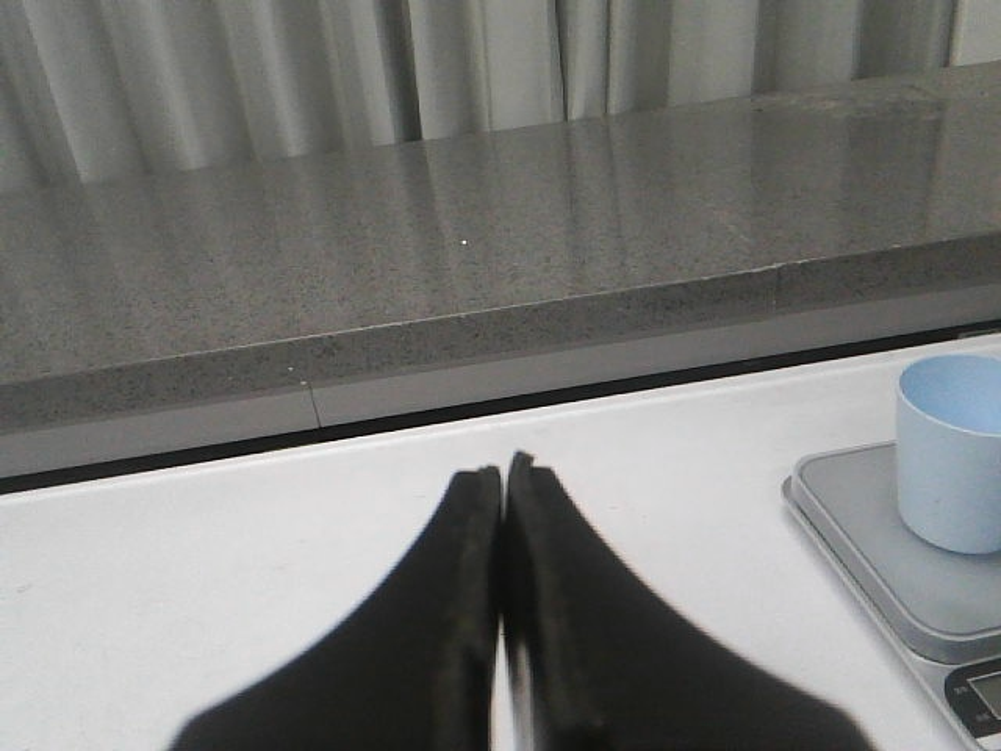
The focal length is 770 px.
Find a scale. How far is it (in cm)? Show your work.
Pixel: (932, 598)
Endpoints: (876, 623), (966, 556)
Size in pixels = √((966 - 876)² + (623 - 556)²) = 112 px
Actual size ≈ 5.8 cm
Distance = focal length × actual size / size in pixels = 770 × 5.8 / 112 = 39.9 cm
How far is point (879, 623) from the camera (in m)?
0.39
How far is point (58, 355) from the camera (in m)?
0.59
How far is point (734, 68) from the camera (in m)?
1.17
